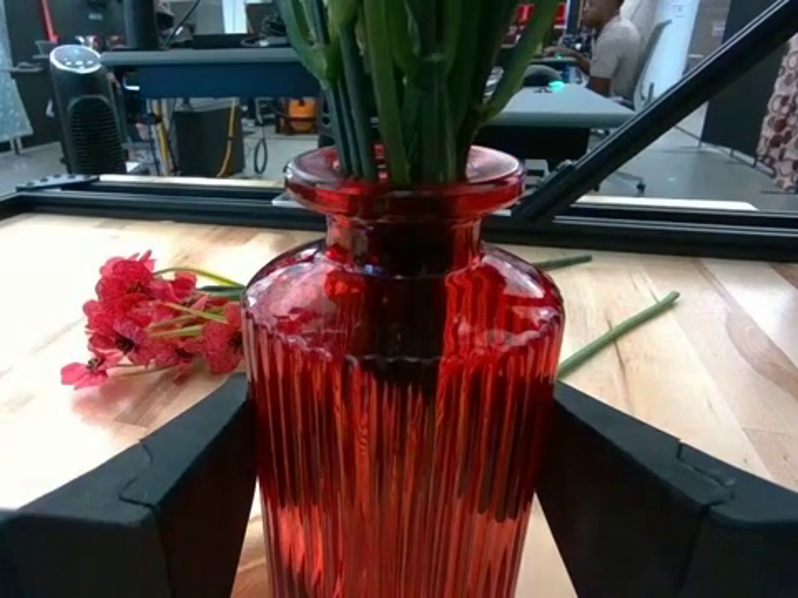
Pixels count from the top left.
For pointing at the red vase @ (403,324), the required shift in the wrist image is up.
Right now, the green stem @ (659,308) is 28.1 centimeters from the gripper tips.
The red vase is at a depth of 7.5 centimeters.
